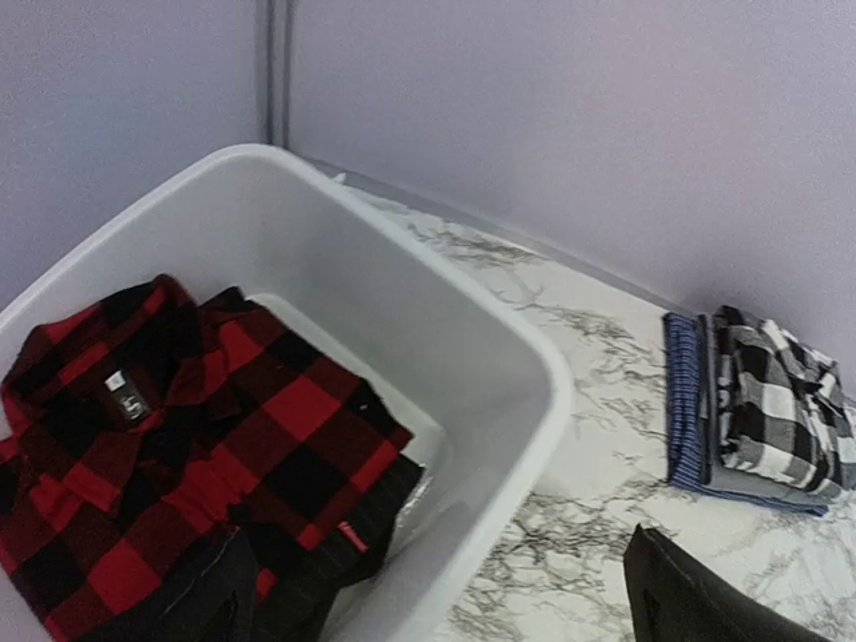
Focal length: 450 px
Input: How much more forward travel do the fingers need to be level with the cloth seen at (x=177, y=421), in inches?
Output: 5.9 inches.
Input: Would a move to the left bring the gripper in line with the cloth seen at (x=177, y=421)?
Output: Yes
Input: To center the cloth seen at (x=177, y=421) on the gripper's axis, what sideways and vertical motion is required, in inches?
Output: Left: 6.8 inches / down: 3.1 inches.
